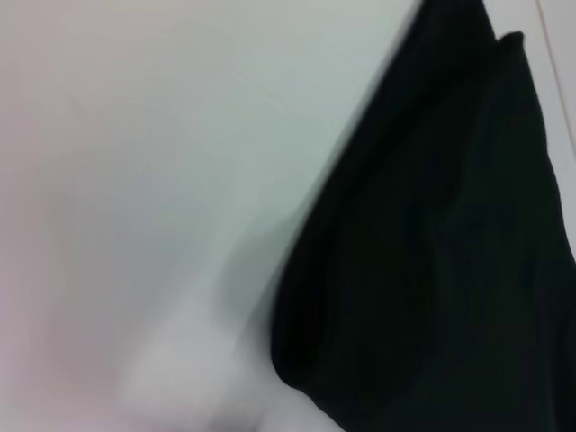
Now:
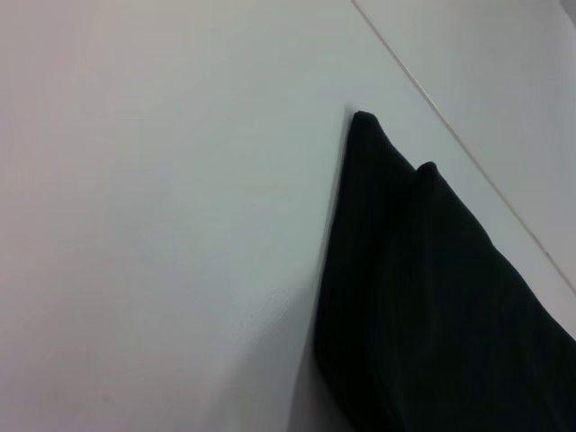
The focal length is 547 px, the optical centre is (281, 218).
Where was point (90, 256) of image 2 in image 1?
out of view
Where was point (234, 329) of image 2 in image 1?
[248, 129]
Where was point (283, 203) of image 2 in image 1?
[344, 15]
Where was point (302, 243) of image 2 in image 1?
[350, 70]
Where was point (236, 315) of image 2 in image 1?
[255, 115]
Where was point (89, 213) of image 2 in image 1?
out of view
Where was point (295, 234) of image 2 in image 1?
[346, 56]
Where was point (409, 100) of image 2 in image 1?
out of view
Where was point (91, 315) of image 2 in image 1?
[90, 39]
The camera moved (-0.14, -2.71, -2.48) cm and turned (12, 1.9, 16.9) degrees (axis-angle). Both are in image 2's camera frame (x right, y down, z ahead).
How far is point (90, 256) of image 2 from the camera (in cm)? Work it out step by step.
Match in image 1: out of view, so can't triangulate
Depth ≈ 16.2 cm
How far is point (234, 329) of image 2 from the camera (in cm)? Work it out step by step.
Match in image 1: (248, 129)
Lens distortion: small
Without the rotation = (248, 129) rotated by (-12, -1.9, -16.9) degrees = (223, 259)
Shift in y = 259 - 329 = -70 px
Pixels from centre = 259 - 218 = 41 px
Depth = (focal length * move down - pixels from centre * move ahead) / shift = (547 * (-2.71) - 41 * (-2.48)) / (-70) = (-1482.37 - (-101.68)) / (-70) = -1380.69 / (-70) = 19.7 cm
